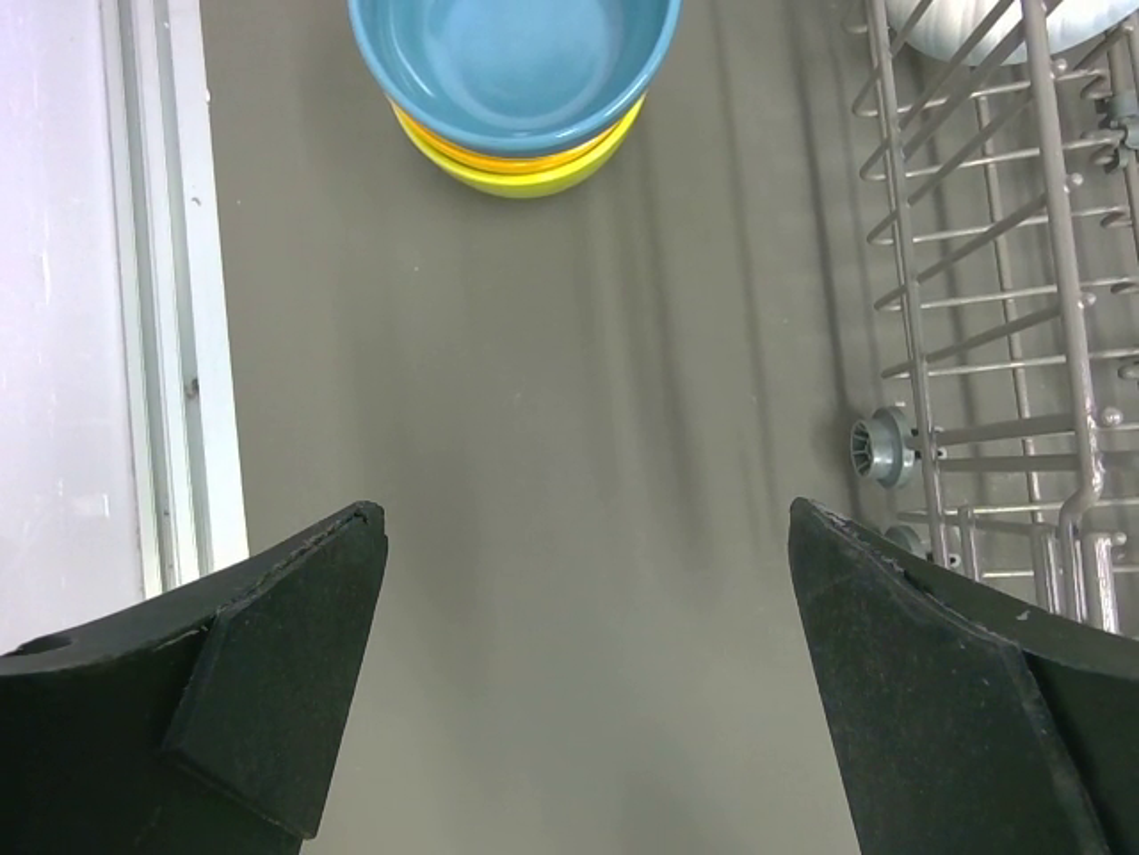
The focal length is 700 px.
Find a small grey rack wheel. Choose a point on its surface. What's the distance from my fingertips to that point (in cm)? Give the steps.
Where the fingertips would meet: at (583, 518), depth ≈ 14.9 cm
Small grey rack wheel: at (883, 458), depth ≈ 30.7 cm
Ahead = object depth − fingertip depth = 30.7 − 14.9 = 15.8 cm
Right of the fingertips ≈ 13.4 cm
Down from the fingertips ≈ -0.6 cm
Straight-line distance = √(ahead² + right² + down²) = √(15.8² + 13.4² + (-0.6)²) = 20.7 cm
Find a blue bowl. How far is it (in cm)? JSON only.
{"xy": [516, 79], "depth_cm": 27.7}
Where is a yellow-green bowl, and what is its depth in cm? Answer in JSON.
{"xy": [547, 182], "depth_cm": 28.0}
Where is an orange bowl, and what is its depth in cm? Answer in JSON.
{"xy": [481, 161], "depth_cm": 26.3}
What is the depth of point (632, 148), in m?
0.340
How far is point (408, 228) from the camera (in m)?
0.341
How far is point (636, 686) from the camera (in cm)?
31.6
